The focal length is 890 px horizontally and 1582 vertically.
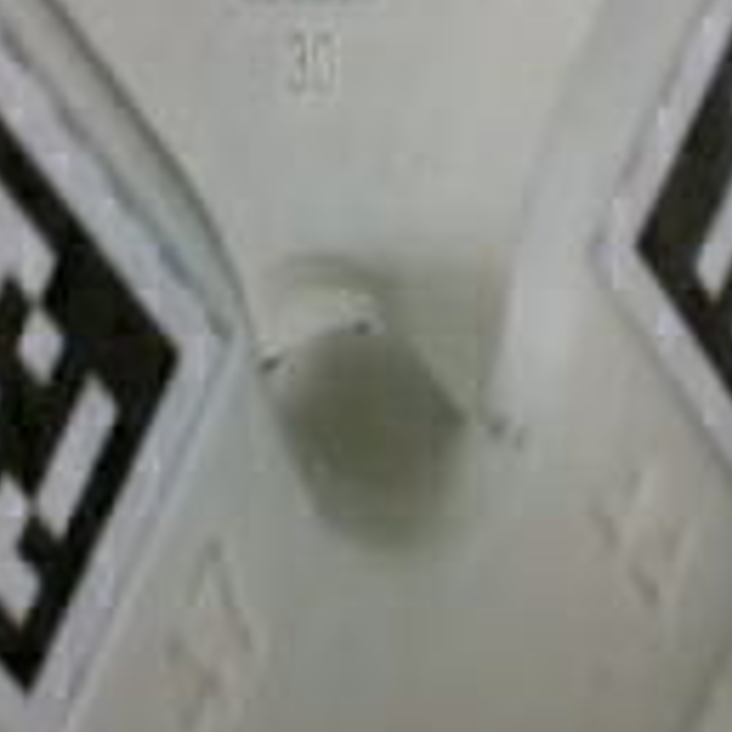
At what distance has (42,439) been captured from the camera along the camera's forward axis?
6.4 cm

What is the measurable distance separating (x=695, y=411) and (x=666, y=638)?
1.1 cm

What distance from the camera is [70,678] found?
0.066 metres

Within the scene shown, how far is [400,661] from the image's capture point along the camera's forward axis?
6.9 cm

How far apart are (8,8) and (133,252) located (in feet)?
0.042

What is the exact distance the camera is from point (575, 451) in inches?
2.83

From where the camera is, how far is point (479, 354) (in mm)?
183

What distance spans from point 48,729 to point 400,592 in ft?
0.090

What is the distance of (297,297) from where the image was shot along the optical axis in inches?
6.90

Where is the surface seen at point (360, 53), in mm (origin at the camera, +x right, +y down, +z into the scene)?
(-1, -34, 173)

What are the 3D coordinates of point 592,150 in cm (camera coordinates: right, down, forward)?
(1.8, -0.9, 7.2)

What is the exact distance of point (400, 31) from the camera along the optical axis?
0.174 meters

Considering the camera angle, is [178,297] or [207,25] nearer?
[178,297]

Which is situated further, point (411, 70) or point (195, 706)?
point (411, 70)

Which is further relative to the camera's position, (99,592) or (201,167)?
(201,167)

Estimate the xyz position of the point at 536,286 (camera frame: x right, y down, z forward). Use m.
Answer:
(0.014, -0.004, 0.073)

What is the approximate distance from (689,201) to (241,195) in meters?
0.113

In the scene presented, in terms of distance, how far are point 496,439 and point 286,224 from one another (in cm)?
10.6

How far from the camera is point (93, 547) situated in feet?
0.215

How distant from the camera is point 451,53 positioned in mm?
176
